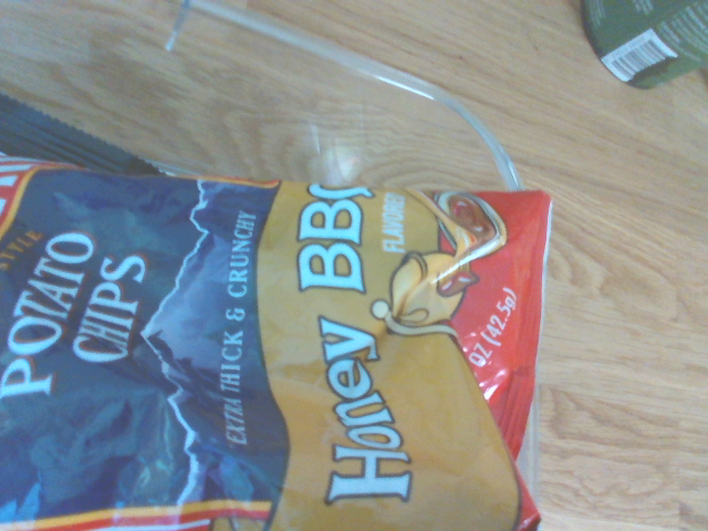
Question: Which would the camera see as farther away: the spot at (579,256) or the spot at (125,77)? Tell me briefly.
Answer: I think the spot at (579,256).

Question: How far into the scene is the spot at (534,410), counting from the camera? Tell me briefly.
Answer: The camera is 288 mm from the spot at (534,410).

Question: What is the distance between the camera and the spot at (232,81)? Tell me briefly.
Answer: Depth: 256 mm.

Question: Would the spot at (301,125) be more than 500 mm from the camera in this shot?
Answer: no

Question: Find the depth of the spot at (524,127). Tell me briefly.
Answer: 329 mm.

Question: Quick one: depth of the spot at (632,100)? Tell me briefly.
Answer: Somewhere near 376 mm.

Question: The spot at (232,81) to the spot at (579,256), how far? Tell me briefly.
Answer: It comes to 182 mm.

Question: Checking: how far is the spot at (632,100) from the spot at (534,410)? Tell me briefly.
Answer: Roughly 193 mm in a straight line.

